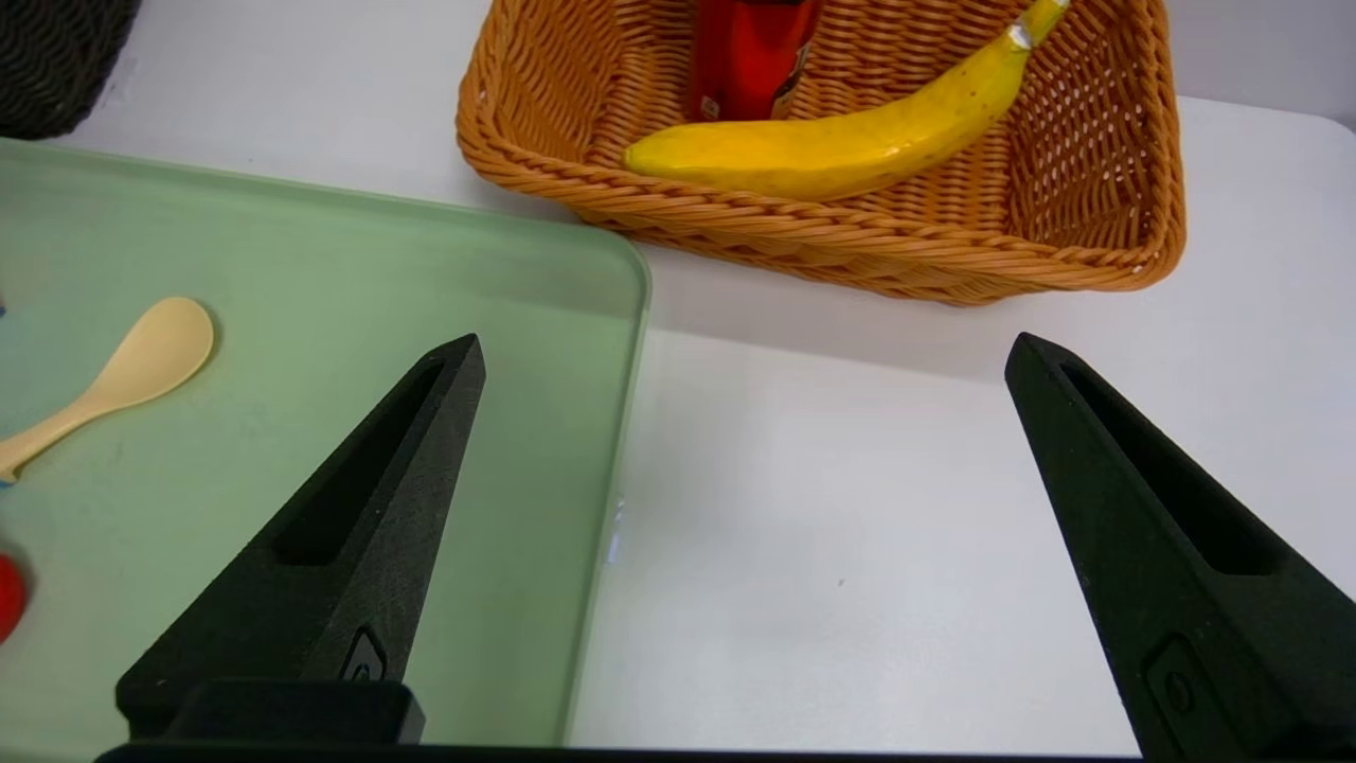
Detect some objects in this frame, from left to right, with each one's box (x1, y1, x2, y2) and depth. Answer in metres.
green tray: [0, 141, 649, 761]; 0.332 m
beige wooden spoon: [0, 298, 215, 486]; 0.310 m
brown wicker basket: [458, 0, 1185, 305]; 0.318 m
yellow banana: [623, 0, 1069, 201]; 0.329 m
red can: [689, 0, 823, 121]; 0.309 m

